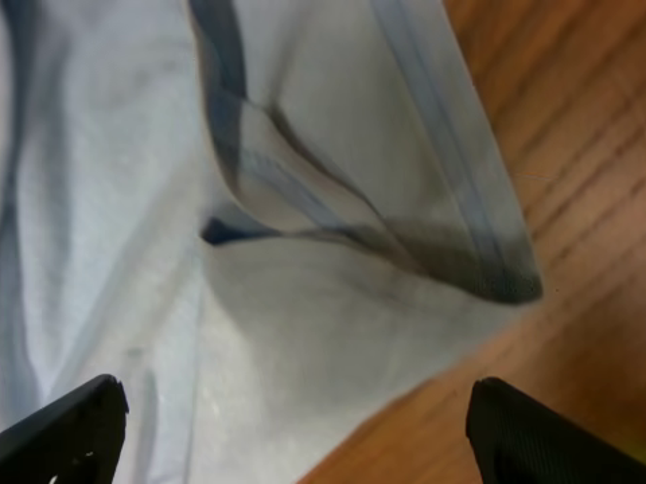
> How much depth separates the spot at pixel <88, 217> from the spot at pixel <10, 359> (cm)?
Roughly 2.3 cm.
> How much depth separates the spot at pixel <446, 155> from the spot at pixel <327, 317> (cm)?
Roughly 2.9 cm.
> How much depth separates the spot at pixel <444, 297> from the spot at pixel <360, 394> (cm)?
Roughly 2.3 cm.
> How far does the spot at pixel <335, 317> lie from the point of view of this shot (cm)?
Roughly 15.3 cm.
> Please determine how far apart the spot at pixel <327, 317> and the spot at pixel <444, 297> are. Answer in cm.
Roughly 4.0 cm.
